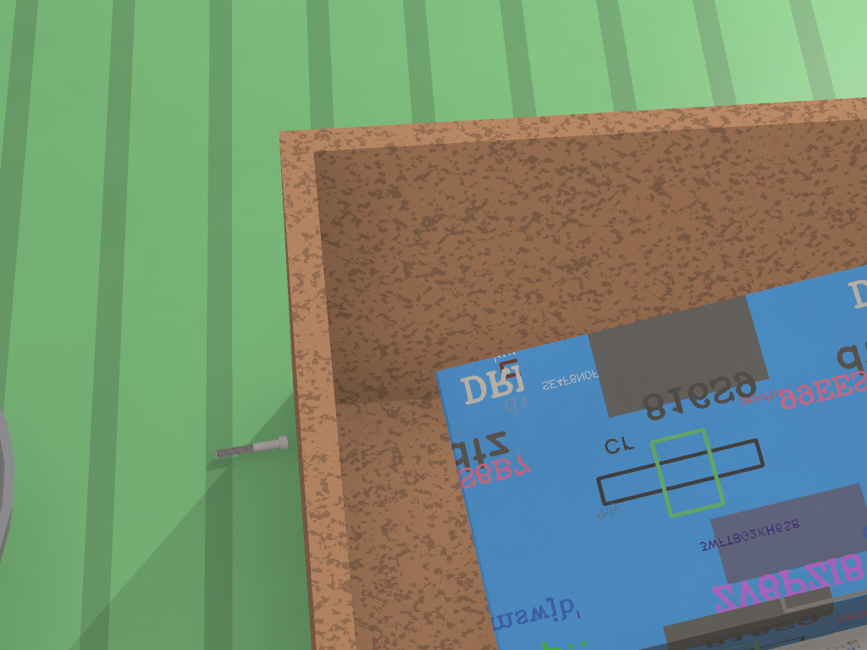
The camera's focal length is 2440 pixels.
Query: What's the range from the camera to the surface at [341, 235]? Measure in mm. Number only.
Result: 772
Query: Say the depth of the bolt near [255, 447]. Measure in mm. Number only.
Result: 816
Query: Depth to the surface at [80, 312], please. Measure in mm. Number only.
Result: 864
